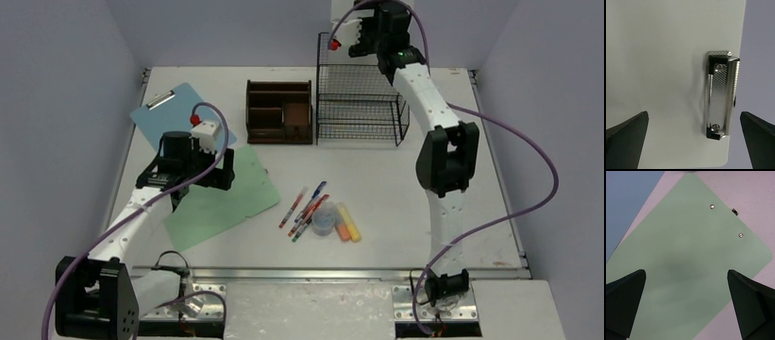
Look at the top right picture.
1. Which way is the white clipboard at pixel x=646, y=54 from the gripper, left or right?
Left
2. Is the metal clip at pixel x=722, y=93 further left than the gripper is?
No
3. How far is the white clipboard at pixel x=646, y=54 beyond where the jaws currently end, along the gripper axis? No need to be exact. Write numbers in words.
One inch
